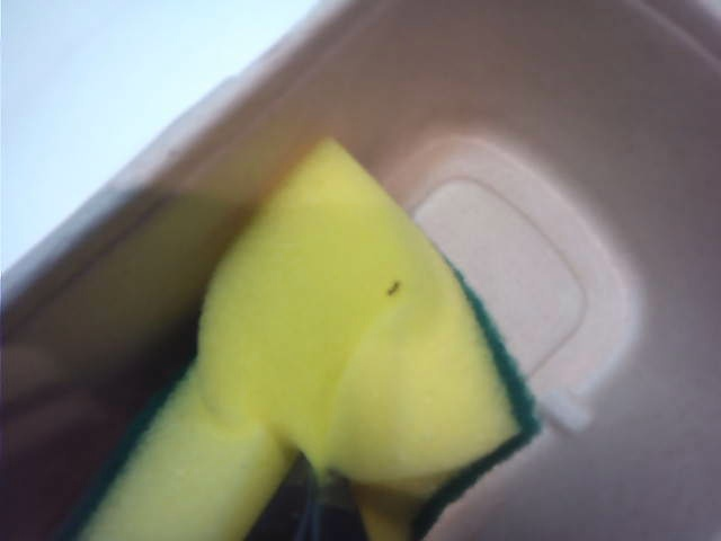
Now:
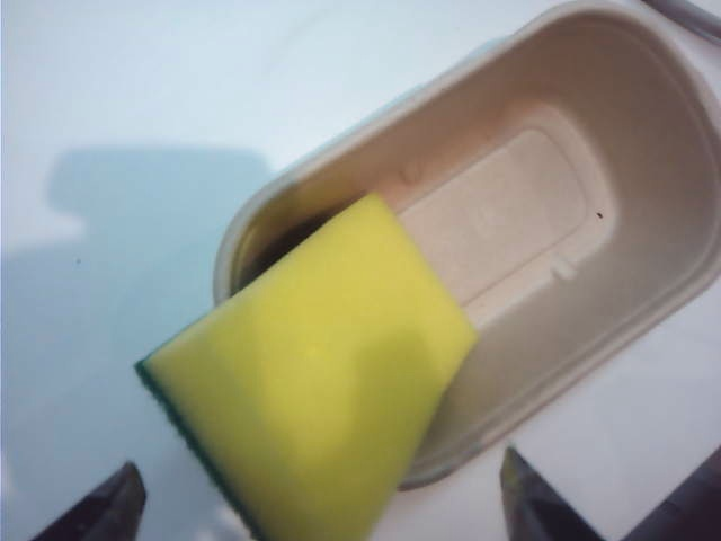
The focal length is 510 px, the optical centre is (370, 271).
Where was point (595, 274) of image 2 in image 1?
[625, 410]
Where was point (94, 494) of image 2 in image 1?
on the gripper
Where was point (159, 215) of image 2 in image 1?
out of view
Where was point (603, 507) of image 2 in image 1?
out of view
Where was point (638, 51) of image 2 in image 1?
out of view
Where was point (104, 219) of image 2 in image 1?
out of view
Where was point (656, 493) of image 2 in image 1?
out of view
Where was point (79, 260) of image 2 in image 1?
out of view
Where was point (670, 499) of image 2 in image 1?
out of view
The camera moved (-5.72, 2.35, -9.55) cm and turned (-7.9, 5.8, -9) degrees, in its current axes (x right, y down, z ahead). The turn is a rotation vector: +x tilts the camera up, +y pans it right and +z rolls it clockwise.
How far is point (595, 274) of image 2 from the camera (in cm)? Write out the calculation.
Match in image 1: (625, 410)
Lens distortion: small
Without the rotation = (625, 410) rotated by (7.9, -5.8, 9) degrees = (539, 364)
Parallax in y = 364 - 274 = 90 px
Pixels from centre = 364 - 271 = 93 px
Depth = (focal length × move down - pixels from centre × move ahead) / parallax = (510 × 2.35 - 93 × (-9.55)) / 90 = (1198.5 - (-888.15)) / 90 = 2086.65 / 90 = 23.2 cm
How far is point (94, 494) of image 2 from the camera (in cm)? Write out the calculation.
Match in image 1: it moves with the camera, so can't triangulate
Depth ≈ 8.4 cm
